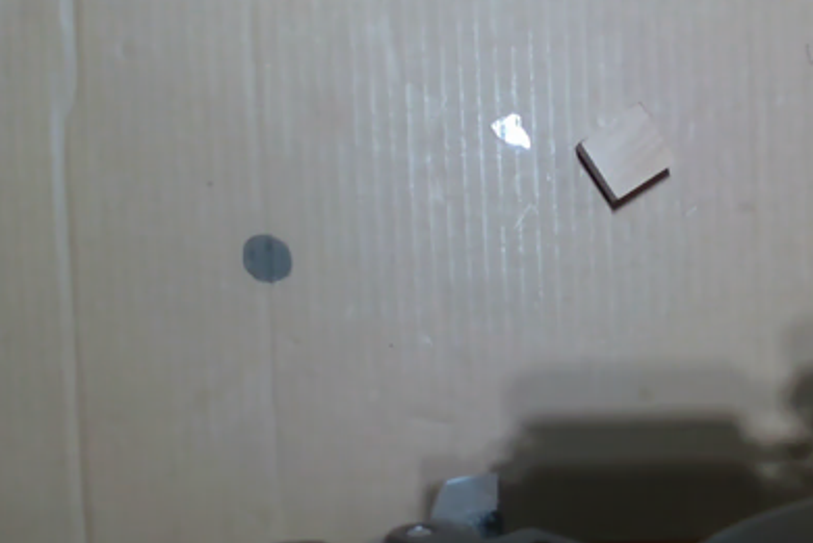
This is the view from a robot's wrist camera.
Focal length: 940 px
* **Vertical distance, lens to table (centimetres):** 42
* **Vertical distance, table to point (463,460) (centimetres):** 0
